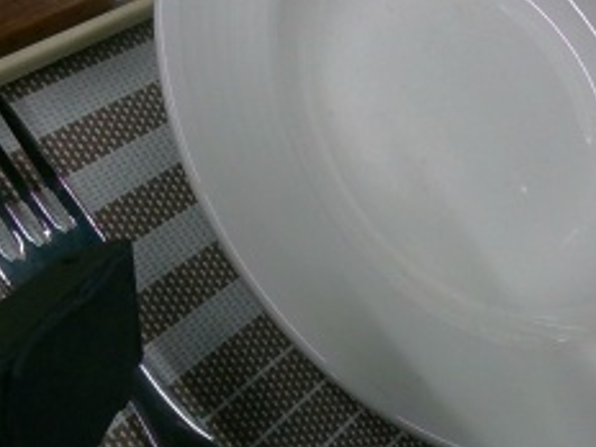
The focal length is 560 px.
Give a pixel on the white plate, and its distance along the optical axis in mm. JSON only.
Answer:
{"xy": [458, 178], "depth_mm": 172}

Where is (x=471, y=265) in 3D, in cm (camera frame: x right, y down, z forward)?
(5.2, 1.3, 16.3)

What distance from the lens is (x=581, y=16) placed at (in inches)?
7.76

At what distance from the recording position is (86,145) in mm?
142

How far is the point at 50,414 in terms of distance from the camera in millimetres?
66

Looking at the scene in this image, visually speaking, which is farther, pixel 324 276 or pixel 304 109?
pixel 304 109

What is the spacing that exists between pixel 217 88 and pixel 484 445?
0.10 meters

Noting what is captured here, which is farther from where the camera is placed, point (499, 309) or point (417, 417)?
point (499, 309)

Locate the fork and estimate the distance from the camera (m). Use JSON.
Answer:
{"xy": [21, 217], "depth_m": 0.132}

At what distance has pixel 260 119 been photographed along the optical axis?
128mm

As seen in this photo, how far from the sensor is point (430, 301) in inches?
5.50

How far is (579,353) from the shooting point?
0.15 metres

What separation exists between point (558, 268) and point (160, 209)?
0.396 ft

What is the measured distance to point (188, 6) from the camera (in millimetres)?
124

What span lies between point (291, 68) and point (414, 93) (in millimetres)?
47

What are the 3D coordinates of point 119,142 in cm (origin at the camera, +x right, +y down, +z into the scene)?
(-4.5, -2.1, 14.5)

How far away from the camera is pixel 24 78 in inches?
5.55

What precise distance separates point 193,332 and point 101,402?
0.06 m
